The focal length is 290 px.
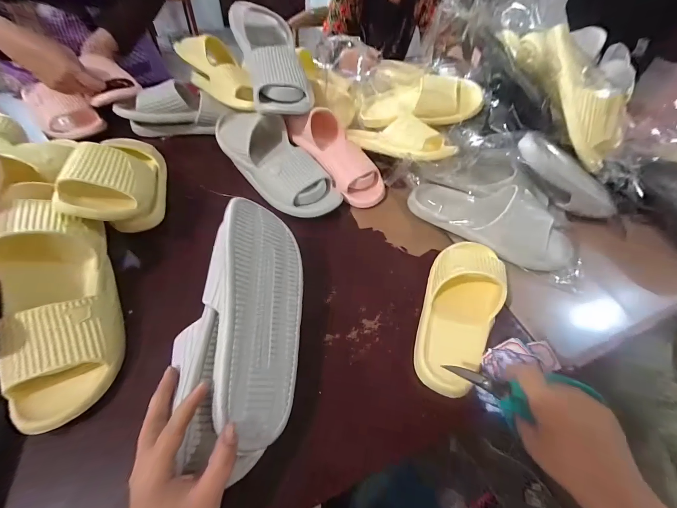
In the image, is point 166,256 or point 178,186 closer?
point 166,256

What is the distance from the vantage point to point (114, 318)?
1.223 ft

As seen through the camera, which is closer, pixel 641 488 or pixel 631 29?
pixel 641 488

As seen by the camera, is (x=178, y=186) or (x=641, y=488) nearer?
(x=641, y=488)

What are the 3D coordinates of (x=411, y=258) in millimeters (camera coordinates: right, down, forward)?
(121, 8, 481)

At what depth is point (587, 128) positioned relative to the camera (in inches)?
18.78

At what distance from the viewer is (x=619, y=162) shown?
1.618 ft

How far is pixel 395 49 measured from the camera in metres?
1.06

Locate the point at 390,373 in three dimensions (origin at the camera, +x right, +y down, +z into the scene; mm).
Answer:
(68, 156, 378)

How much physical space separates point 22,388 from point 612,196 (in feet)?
2.89

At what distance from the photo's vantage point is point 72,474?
1.046 ft

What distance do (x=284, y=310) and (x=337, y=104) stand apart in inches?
17.47

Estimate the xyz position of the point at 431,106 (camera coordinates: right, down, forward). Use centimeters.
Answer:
(17.9, -28.3, 55.7)

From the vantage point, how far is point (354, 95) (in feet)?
1.92

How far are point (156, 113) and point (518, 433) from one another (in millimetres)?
754

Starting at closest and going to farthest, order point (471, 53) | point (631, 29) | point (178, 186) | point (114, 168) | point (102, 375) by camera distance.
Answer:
1. point (102, 375)
2. point (114, 168)
3. point (178, 186)
4. point (471, 53)
5. point (631, 29)

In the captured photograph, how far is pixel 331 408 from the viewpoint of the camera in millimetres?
352

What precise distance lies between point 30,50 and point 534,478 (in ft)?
3.00

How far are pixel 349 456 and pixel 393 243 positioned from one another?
315 millimetres

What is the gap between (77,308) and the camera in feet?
1.10

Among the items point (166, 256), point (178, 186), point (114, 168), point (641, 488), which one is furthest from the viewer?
point (178, 186)

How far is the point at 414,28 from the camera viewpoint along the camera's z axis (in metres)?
1.03

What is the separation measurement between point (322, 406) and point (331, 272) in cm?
18.1
